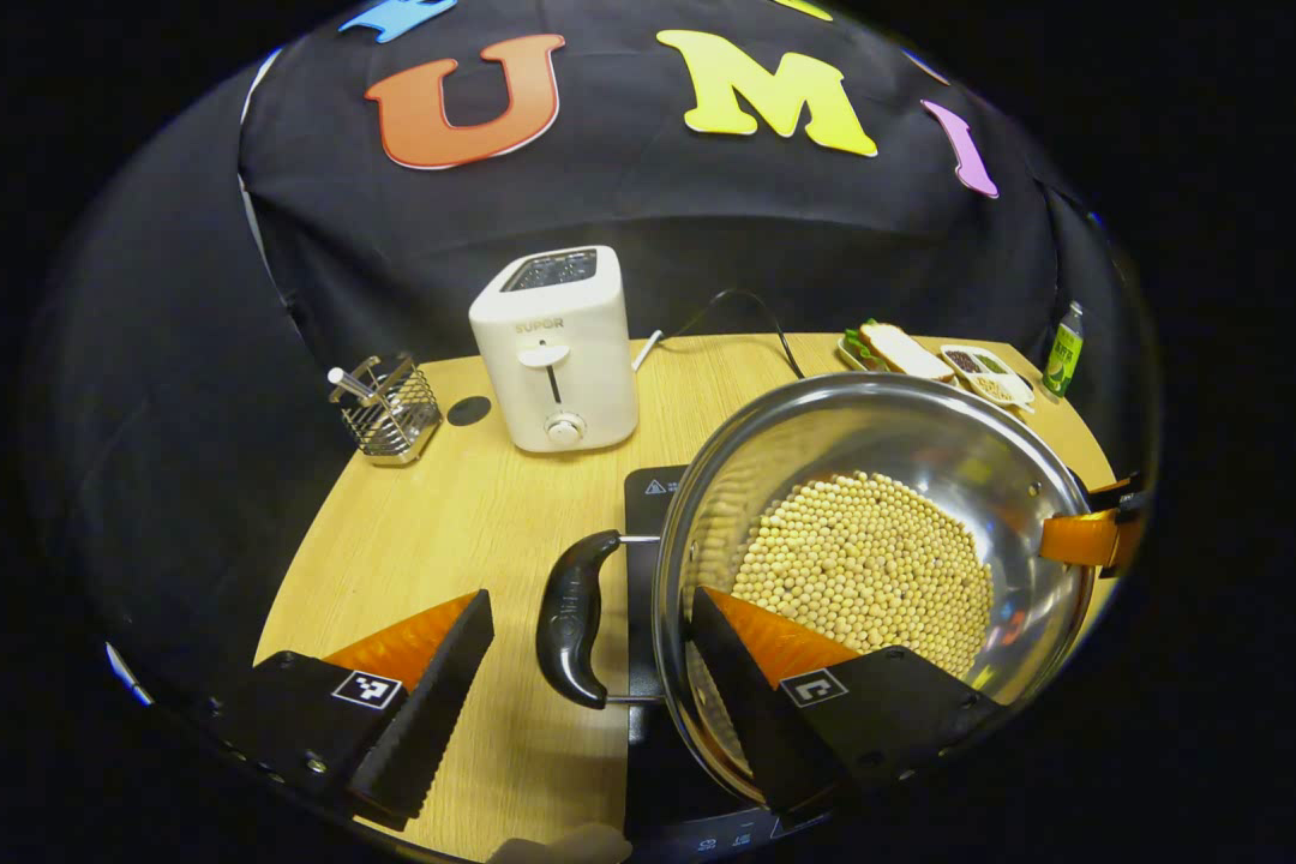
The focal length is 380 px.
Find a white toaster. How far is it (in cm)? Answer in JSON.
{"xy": [546, 313], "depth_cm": 25.3}
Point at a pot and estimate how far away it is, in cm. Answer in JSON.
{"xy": [904, 427], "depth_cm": 18.9}
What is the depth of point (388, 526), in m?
0.30
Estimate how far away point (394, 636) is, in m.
0.10
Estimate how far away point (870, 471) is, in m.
0.20
